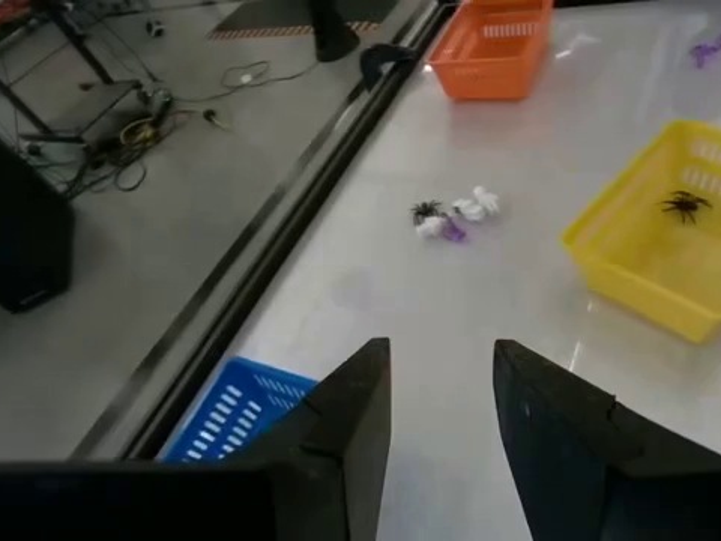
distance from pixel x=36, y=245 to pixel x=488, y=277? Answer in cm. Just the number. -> 243.0
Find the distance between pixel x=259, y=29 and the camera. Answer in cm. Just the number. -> 346.6
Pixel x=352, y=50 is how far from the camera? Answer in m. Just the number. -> 2.812
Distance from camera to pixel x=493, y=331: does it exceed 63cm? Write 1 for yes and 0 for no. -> 0
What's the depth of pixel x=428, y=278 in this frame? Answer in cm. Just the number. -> 41.6
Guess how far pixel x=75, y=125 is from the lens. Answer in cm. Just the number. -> 317.9
